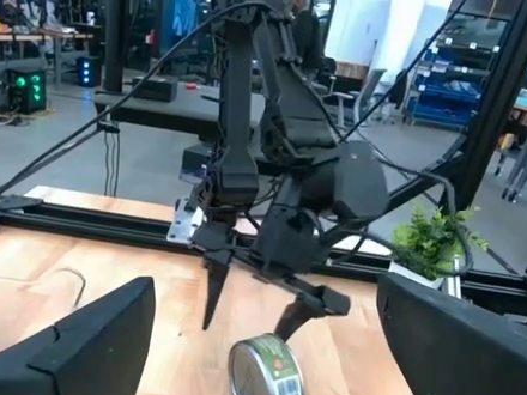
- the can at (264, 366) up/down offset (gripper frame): 19 centimetres down.
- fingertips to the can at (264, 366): 26 centimetres.
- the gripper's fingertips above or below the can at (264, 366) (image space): Above.
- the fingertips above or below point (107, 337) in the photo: Above.
